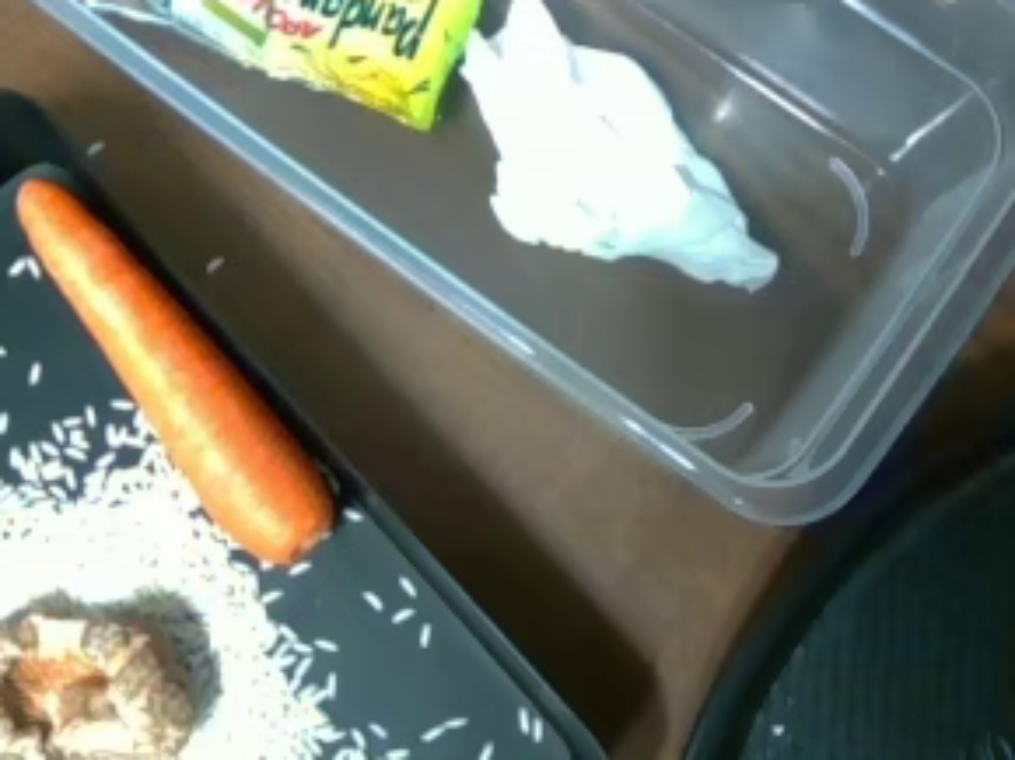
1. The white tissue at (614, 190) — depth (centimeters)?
It's about 31.8 cm away.
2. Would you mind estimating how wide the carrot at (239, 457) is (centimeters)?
About 2.7 cm, judging by the image.
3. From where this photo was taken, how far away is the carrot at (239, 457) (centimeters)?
Approximately 31.2 cm.
